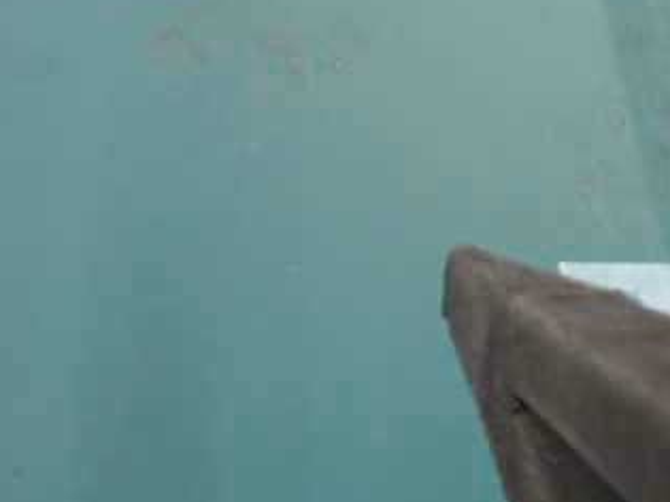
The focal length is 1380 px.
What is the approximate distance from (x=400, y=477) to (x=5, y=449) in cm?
8.2

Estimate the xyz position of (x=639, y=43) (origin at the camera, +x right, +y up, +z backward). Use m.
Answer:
(0.082, 0.056, -0.385)

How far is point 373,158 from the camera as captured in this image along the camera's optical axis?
0.345 metres

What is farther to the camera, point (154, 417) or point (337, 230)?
point (337, 230)

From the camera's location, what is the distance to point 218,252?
1.052ft

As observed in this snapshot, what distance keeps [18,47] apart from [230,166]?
6.7 centimetres

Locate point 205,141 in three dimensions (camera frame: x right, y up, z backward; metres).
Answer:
(-0.032, 0.027, -0.341)

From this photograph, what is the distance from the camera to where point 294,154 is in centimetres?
34.3

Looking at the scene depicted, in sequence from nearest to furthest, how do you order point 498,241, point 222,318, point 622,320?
point 622,320
point 222,318
point 498,241

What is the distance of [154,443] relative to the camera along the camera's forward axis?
287mm

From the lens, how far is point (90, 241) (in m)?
0.317

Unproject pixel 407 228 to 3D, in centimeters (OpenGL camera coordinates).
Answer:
(1.7, 0.5, -33.3)

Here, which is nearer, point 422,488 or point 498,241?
point 422,488

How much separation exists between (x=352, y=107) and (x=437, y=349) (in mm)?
75

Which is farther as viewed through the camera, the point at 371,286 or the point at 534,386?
the point at 371,286

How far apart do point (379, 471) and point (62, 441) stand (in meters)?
0.066

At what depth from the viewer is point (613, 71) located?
0.376m

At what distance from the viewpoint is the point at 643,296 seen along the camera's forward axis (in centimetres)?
33.1

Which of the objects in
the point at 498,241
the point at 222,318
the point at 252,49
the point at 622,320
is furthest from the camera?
the point at 252,49

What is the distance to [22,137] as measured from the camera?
0.335 m

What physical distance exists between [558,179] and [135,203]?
0.105 metres

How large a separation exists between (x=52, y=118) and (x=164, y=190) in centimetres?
3.6

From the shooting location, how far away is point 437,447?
29.7 cm
